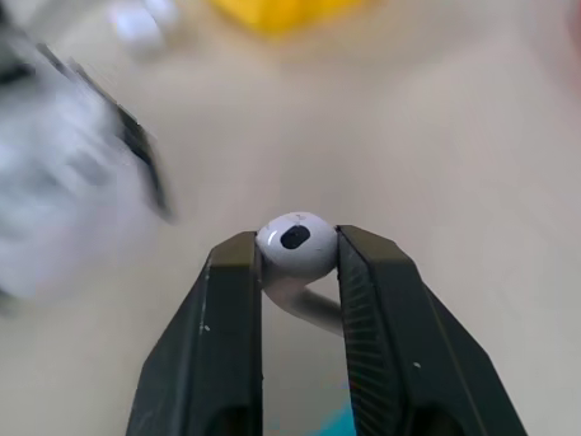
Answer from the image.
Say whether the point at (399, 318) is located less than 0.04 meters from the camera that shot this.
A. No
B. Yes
A
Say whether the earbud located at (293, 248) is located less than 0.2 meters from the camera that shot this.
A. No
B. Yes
B
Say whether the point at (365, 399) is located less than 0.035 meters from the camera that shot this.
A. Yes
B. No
B
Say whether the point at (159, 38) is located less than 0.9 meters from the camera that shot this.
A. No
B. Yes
B
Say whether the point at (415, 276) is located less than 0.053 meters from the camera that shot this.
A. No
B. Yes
A
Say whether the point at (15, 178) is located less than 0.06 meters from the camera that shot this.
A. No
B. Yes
A
